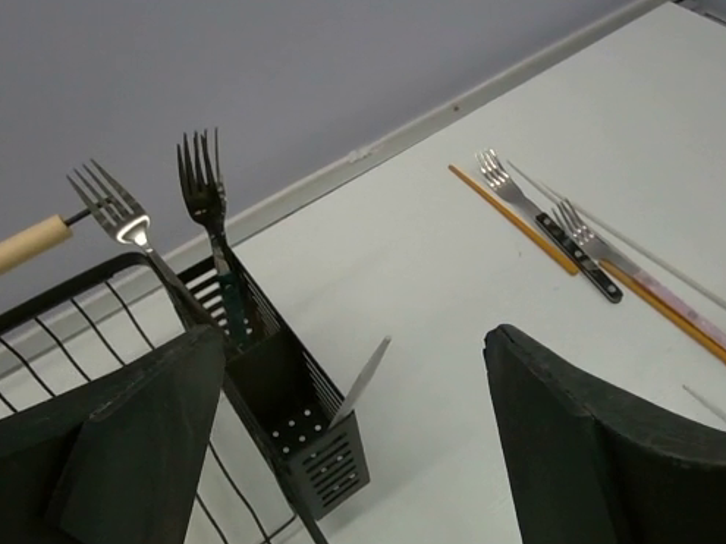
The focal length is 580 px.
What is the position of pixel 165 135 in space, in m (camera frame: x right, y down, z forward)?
(-0.182, -0.126, 0.530)

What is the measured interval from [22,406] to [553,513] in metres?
0.55

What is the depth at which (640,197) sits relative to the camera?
57.8 centimetres

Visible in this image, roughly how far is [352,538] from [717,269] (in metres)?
0.40

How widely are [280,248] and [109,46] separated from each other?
0.792 feet

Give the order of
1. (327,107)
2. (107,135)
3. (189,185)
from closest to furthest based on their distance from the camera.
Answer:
(189,185)
(107,135)
(327,107)

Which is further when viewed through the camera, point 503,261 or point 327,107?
point 327,107

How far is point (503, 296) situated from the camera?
0.53m

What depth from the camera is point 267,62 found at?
0.54 m

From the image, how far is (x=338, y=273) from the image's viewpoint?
56.9 centimetres

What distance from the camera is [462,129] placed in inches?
26.29

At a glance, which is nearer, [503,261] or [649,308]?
[649,308]

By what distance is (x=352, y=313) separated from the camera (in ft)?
1.77

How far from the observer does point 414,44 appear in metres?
0.62

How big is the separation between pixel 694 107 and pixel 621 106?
0.08 meters

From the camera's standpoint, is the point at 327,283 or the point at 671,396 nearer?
the point at 671,396

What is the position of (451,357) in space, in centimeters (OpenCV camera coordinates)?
(7.7, 7.4, 50.1)

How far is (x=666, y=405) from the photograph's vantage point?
17.81 inches

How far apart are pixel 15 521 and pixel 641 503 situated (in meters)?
0.07

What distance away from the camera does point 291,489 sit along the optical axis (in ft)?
1.13

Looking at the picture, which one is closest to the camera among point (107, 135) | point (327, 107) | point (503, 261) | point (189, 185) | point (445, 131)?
point (189, 185)

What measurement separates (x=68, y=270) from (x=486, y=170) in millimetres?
442

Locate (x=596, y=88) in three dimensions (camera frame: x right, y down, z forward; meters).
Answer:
(0.281, -0.221, 0.682)
